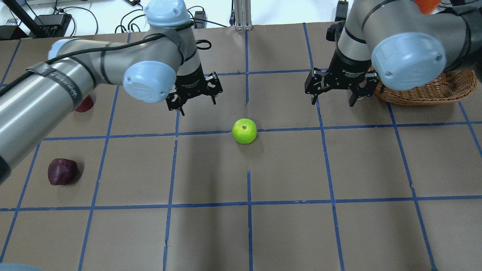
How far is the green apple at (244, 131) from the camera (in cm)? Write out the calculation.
Endpoints: (232, 131), (257, 131)
True size: about 7.9 cm
Size in the image = 257 - 232 = 25 px
Focal length: about 260 px
Distance = focal length * true size / size in the image = 260 * 7.9 / 25 = 82.2 cm
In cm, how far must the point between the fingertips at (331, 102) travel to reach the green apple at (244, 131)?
28.0
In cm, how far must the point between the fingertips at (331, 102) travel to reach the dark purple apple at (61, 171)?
80.1
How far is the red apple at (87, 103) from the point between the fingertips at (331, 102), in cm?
83.3
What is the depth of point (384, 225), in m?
0.742
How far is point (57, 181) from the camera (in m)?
0.796
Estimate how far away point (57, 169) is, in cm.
79.3
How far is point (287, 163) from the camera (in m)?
0.828
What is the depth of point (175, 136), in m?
0.892
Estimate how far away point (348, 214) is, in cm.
75.6
